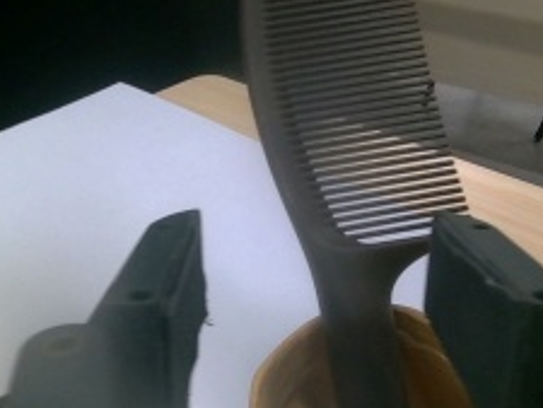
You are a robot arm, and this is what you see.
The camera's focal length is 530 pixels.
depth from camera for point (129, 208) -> around 0.330 meters
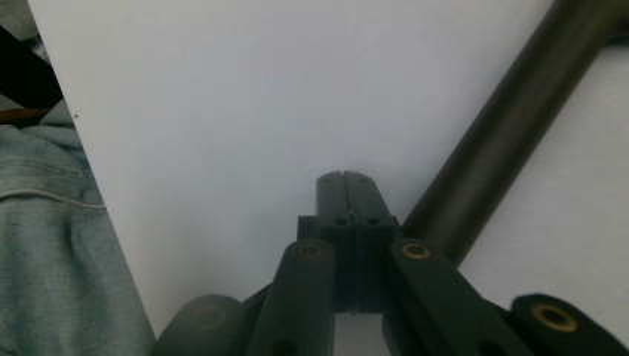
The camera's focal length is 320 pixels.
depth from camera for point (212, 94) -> around 0.136 meters
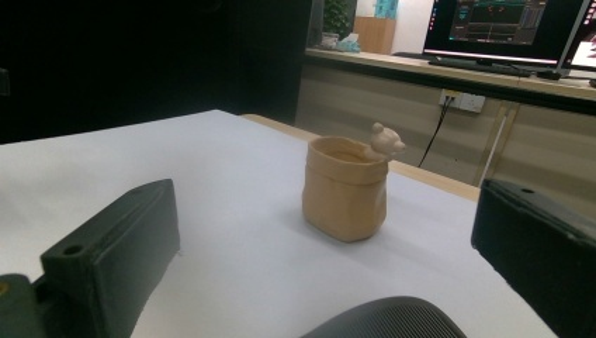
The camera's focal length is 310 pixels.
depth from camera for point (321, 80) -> around 1.748 meters
